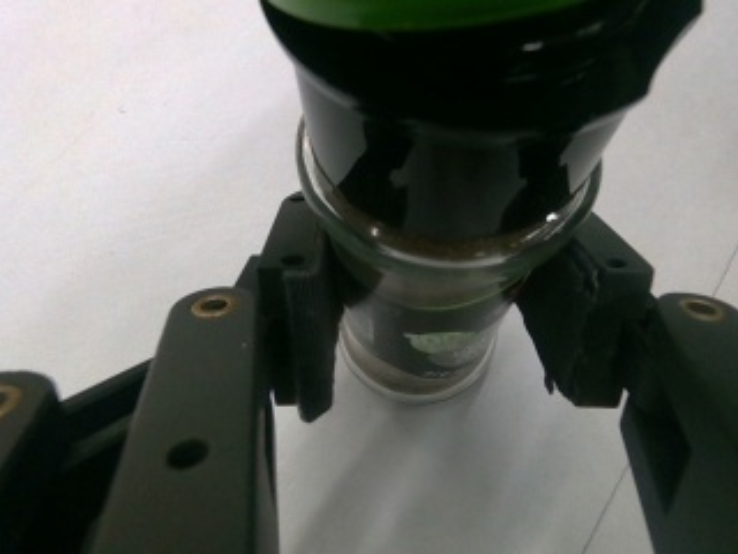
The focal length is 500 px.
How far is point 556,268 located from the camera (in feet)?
0.254

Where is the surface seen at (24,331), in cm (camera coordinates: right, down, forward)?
(-9.6, 1.5, 14.4)

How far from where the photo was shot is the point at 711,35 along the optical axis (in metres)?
0.190

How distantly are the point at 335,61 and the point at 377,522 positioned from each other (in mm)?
107

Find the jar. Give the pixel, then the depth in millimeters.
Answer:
(443, 264), 59 millimeters

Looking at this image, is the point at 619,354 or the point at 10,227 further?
the point at 10,227

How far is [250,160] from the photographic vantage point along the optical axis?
16.8 cm

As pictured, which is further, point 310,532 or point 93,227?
point 93,227

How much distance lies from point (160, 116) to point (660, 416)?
0.582 ft

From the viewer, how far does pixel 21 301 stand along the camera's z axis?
148 mm

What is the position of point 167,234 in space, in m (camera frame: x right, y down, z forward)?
(-0.061, -0.013, 0.156)

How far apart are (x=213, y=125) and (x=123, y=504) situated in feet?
0.516

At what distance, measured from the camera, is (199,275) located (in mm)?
149

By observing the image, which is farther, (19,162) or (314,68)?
(19,162)

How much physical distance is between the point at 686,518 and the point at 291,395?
0.051 m

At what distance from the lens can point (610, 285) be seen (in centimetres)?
6.5

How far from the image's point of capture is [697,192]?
0.156 m

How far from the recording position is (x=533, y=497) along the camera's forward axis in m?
0.118
